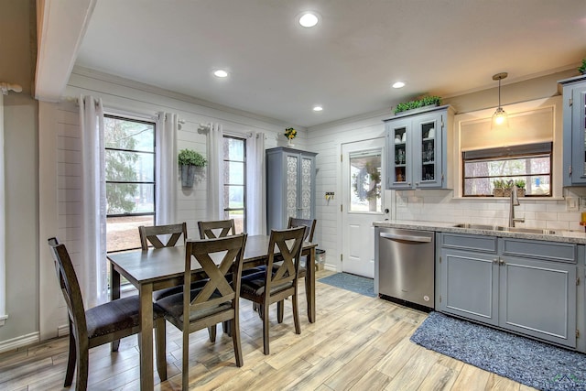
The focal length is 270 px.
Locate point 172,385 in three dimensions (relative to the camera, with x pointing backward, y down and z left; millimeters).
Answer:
(-1962, 1360, 864)

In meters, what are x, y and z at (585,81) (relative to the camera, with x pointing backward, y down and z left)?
(-2.49, -1.04, -2.67)

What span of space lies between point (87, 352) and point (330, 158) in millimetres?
4157

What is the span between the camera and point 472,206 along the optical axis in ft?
11.3

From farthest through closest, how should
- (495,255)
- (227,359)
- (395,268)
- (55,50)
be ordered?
(395,268)
(495,255)
(227,359)
(55,50)

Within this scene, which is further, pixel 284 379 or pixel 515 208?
pixel 515 208

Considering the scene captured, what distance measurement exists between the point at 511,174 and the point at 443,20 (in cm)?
211

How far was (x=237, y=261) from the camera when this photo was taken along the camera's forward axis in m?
2.13

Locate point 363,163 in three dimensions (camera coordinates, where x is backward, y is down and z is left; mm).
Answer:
(-4562, -535, -1184)

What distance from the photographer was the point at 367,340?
8.40 ft

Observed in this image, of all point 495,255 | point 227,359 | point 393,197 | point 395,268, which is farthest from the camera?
point 393,197

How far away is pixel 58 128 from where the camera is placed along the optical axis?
268 cm

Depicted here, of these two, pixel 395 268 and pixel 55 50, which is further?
pixel 395 268

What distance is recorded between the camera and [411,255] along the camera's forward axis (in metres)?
3.24

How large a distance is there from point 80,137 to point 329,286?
3.55 metres

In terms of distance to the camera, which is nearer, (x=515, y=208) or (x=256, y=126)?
(x=515, y=208)

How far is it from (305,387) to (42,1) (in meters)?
2.88

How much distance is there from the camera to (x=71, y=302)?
1.66 metres

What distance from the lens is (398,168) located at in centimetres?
383

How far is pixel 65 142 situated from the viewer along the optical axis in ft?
8.96

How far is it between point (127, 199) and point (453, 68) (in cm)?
386

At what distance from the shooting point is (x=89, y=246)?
2.76 m

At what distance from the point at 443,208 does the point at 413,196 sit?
0.43 m
